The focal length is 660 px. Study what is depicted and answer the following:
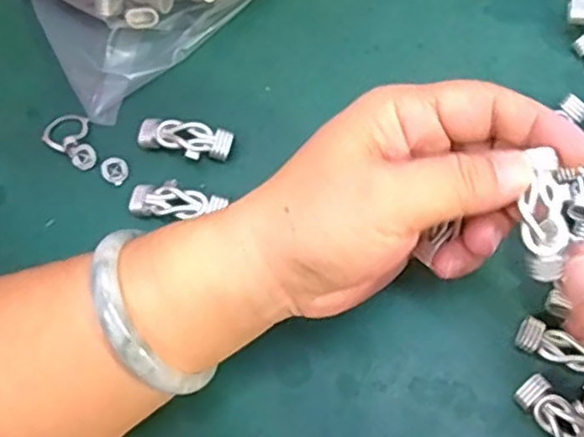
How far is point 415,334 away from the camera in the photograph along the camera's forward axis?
0.29 metres

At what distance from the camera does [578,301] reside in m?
0.20

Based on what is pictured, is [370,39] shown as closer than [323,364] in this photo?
No

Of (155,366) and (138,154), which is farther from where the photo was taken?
(138,154)

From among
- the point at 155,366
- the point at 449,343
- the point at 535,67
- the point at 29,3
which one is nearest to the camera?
the point at 155,366

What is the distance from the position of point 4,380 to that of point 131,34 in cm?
19.5

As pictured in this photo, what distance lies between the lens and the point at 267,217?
0.740 ft

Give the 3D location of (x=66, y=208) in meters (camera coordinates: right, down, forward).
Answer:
(-0.108, -0.005, 0.335)

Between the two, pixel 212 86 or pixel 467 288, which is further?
pixel 212 86

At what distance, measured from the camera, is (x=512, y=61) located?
334 millimetres

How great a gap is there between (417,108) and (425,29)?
140 mm

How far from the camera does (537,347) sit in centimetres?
27.5

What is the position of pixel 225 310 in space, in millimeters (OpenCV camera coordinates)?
(-23, 33, 239)

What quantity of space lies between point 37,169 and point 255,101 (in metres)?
0.11

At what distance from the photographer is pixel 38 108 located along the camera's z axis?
0.36 metres

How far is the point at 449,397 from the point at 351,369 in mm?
45

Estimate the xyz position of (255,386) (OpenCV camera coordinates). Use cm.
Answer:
(-1.6, 7.5, 29.5)

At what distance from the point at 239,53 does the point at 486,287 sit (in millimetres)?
178

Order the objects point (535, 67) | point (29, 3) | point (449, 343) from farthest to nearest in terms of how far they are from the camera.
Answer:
point (29, 3)
point (535, 67)
point (449, 343)

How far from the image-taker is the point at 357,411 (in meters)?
0.28

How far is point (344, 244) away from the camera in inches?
8.26

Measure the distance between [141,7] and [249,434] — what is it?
22.0 centimetres

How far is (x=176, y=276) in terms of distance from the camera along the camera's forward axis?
23.8 cm
